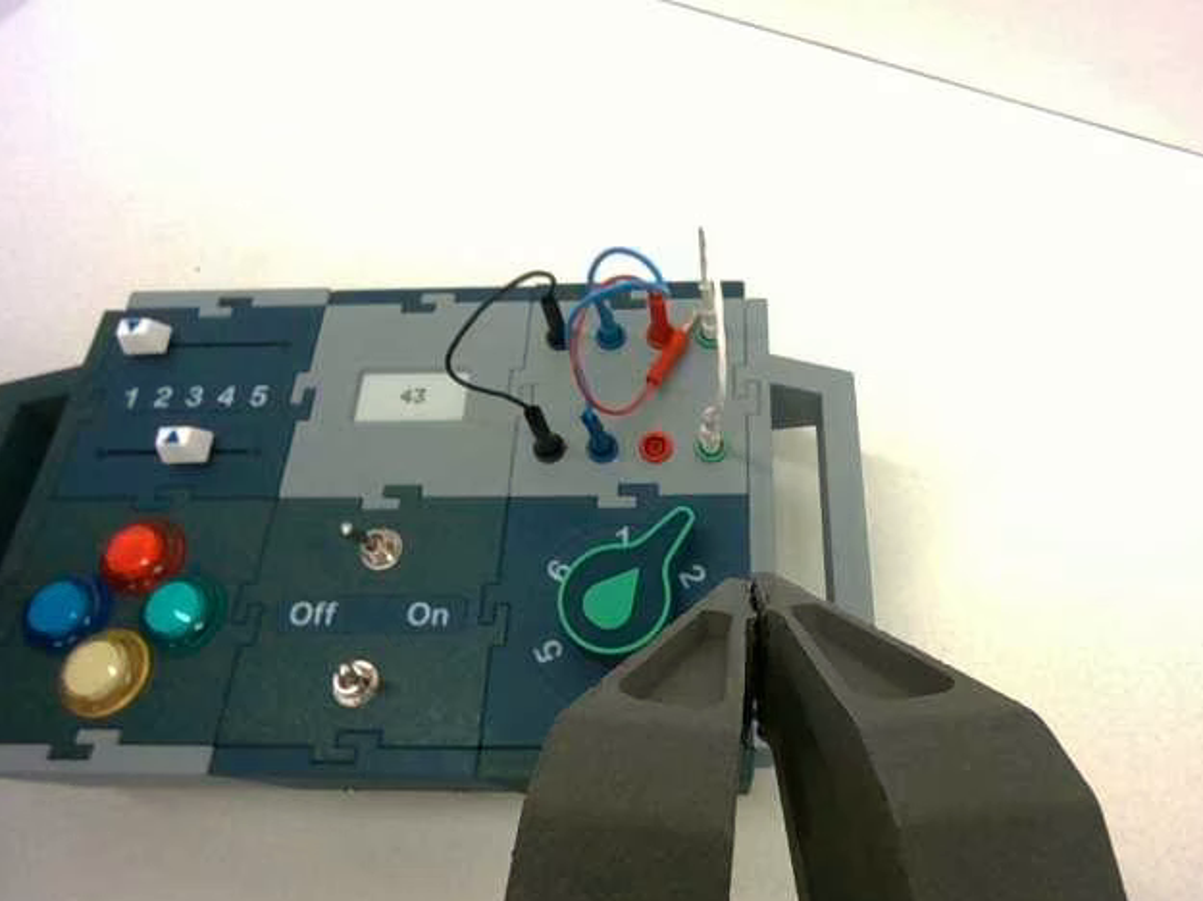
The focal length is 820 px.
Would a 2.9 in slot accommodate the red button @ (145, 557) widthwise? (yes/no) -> yes
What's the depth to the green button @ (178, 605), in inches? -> The camera is 12.5 in from the green button @ (178, 605).
